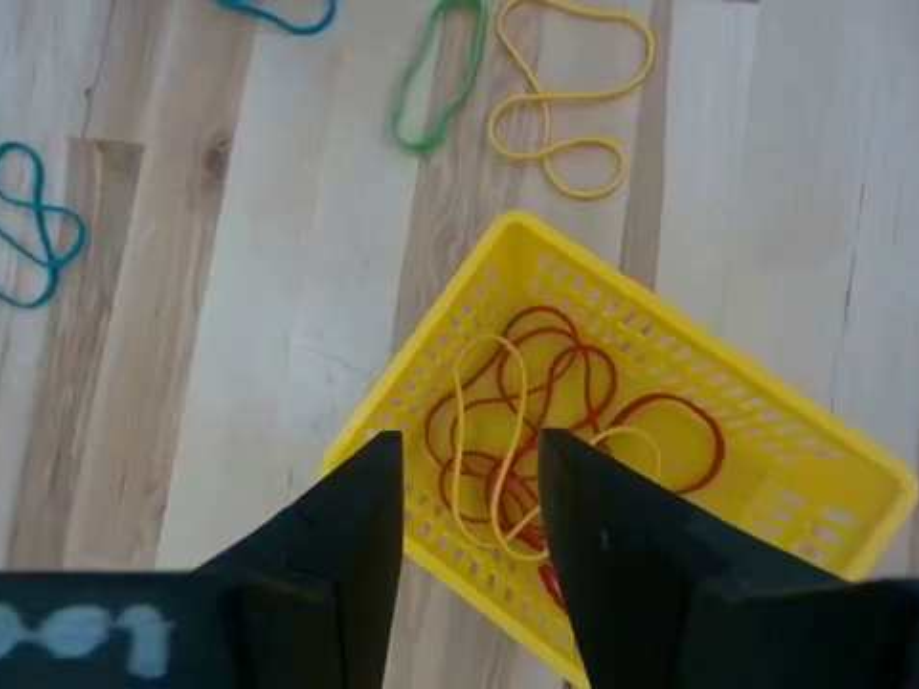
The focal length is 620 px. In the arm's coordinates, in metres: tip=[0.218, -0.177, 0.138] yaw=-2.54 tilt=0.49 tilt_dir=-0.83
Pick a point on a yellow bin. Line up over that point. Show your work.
Yellow bin: at (808, 488)
Spot straight below the gripper: (472, 445)
Gap right in the picture ≈ 0.119 m
Gap up in the picture ≈ -0.015 m
Picture right, in the arm's axes = (cos(yaw), sin(yaw)) = (cos(-2.54), sin(-2.54)) = (-0.824, -0.566)
Picture up, in the arm's axes = (-sin(yaw), cos(yaw)) = (0.566, -0.824)
Move = gap right × picture right + gap up × picture up = 0.119 × (-0.824, -0.566) + (-0.015) × (0.566, -0.824) = (-0.107, -0.055) m
Target = tip + move = (0.218, -0.177) + (-0.107, -0.055) = (0.111, -0.232) m
Length of the move = √((-0.107)² + (-0.055)²) = 0.120 m
Already lined up (within 0.02 m)? 0.120 ≥ 0.02, so no
